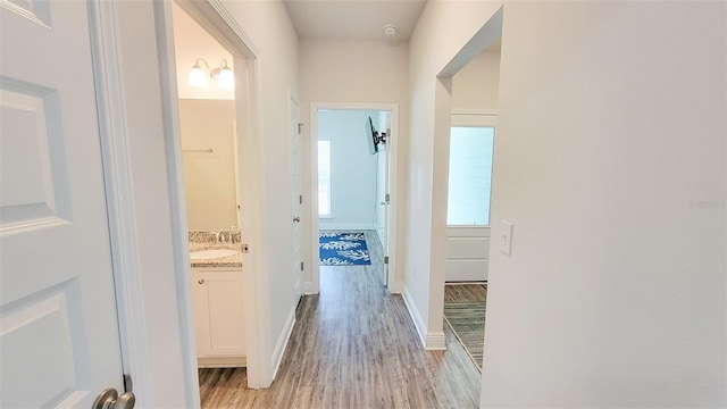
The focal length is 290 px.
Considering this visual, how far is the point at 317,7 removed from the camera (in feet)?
8.20

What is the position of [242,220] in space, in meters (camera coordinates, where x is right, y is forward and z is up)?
(-0.72, 1.76, -0.10)

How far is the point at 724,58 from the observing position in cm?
50

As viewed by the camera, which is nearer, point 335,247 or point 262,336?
point 262,336

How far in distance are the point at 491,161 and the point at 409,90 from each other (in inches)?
52.0

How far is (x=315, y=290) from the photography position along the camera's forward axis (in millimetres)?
3412

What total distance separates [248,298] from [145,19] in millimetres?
1469

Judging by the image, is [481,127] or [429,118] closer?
[429,118]

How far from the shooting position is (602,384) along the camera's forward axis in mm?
748

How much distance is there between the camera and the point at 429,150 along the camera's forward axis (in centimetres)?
232

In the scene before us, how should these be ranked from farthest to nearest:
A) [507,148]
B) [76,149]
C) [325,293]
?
[325,293] > [507,148] > [76,149]

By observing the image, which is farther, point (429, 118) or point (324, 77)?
point (324, 77)

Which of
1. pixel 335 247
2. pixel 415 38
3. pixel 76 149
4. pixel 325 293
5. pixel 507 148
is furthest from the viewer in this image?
pixel 335 247

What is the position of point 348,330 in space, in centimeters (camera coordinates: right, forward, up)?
(-14, 267, -114)

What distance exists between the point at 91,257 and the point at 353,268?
369cm

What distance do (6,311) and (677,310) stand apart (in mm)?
1246

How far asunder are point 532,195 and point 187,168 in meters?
2.44

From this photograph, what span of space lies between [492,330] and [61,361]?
144 cm

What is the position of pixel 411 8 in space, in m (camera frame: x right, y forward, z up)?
(0.41, 2.52, 1.68)

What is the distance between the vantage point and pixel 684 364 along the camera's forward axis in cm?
57

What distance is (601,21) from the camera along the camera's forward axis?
74 cm

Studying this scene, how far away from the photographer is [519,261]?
1123 millimetres

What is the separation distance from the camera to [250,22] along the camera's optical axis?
1.66 m
